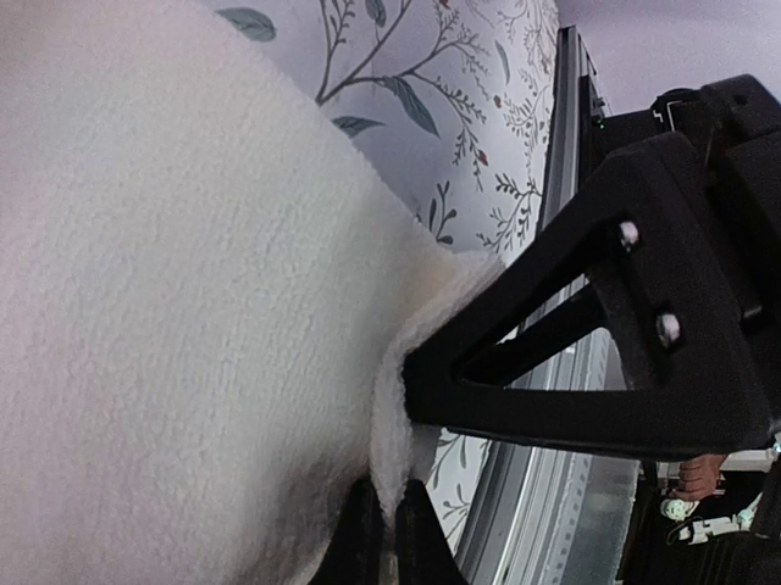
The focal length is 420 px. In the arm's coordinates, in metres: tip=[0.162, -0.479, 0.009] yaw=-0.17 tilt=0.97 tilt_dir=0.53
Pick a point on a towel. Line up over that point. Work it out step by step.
Towel: pixel (217, 283)
Going straight down, the gripper lands at: (374, 492)
Gap right in the picture ≈ -0.042 m
Gap up in the picture ≈ 0.049 m
Picture right, in the arm's axes = (cos(yaw), sin(yaw)) = (cos(-0.17), sin(-0.17)) = (0.986, -0.169)
Picture up, in the arm's axes = (-sin(yaw), cos(yaw)) = (0.169, 0.986)
Move = gap right × picture right + gap up × picture up = -0.042 × (0.986, -0.169) + 0.049 × (0.169, 0.986) = (-0.033, 0.055) m
New position = tip + move = (0.162, -0.479) + (-0.033, 0.055) = (0.129, -0.424) m
Length of the move = √((-0.033)² + 0.055²) = 0.064 m
Lined up before moving (within 0.02 m)? 0.064 ≥ 0.02, so no
